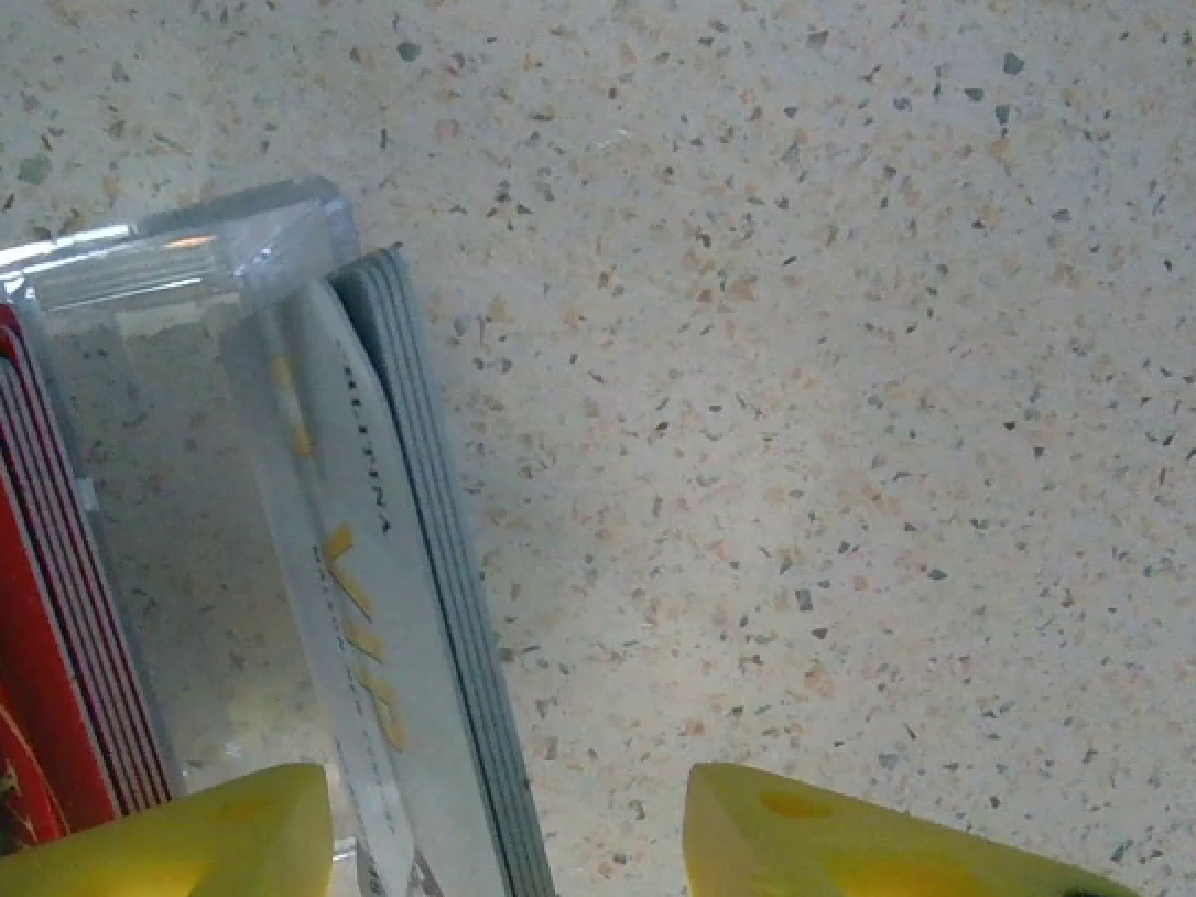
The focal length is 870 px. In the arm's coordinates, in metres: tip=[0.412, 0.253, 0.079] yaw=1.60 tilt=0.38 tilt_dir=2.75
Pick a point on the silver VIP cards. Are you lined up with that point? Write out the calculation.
Silver VIP cards: pixel (384, 677)
Where the gripper would land: (507, 805)
Error right in the picture: about -0.013 m
Error up in the picture: about 0.014 m
Picture right, in the arm's axes = (cos(yaw), sin(yaw)) = (cos(1.60), sin(1.60)) = (-0.029, 1.000)
Picture up, in the arm's axes = (-sin(yaw), cos(yaw)) = (-1.000, -0.029)
Move = error right * picture right + error up * picture up = -0.013 * (-0.029, 1.000) + 0.014 * (-1.000, -0.029) = (-0.014, -0.013) m
Goal = tip + move = (0.412, 0.253) + (-0.014, -0.013) = (0.398, 0.240) m
Distance to move = sqrt((-0.014)^2 + (-0.013)^2) = 0.019 m
Lined up (within 0.02 m)? 0.019 < 0.02, so yes
